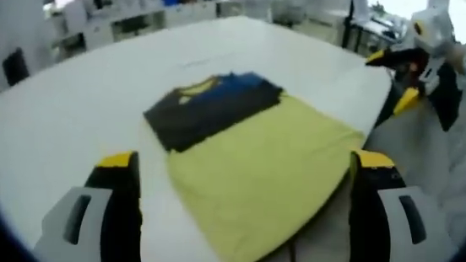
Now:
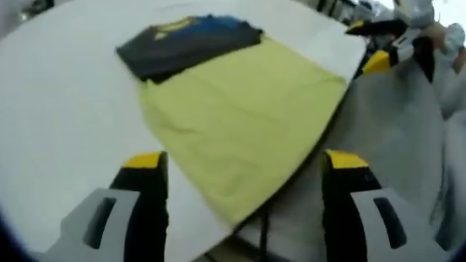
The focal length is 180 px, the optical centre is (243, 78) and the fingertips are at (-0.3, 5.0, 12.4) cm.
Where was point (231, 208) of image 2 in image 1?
[235, 260]
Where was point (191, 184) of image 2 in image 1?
[206, 240]
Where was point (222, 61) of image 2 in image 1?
[242, 126]
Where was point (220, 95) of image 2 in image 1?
[237, 164]
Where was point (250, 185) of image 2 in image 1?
[253, 244]
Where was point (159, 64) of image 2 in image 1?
[183, 132]
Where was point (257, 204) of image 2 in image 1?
[257, 258]
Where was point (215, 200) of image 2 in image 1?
[223, 253]
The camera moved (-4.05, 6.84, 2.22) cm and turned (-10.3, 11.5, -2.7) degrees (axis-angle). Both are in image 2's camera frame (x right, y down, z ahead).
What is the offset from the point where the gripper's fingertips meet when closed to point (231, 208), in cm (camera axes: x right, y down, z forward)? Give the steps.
In image 1: (235, 260)
Lens distortion: too large to triangulate
Depth ≈ 15.3 cm
Right of the camera ≈ -1.3 cm
Down from the camera ≈ 13.7 cm
From the fingertips = (right, down, depth) - fingertips = (-1.3, 13.7, 15.3) - (-0.3, 5.0, 12.4) = (-1.0, 8.7, 2.9) cm
Between the fingers? no
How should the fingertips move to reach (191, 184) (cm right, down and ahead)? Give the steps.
In image 1: (206, 240)
Lens distortion: too large to triangulate
Depth ≈ 16.8 cm
Right of the camera ≈ -5.8 cm
Down from the camera ≈ 11.7 cm
From the fingertips = (right, down, depth) - fingertips = (-5.8, 11.7, 16.8) - (-0.3, 5.0, 12.4) = (-5.5, 6.7, 4.4) cm
Between the fingers? no
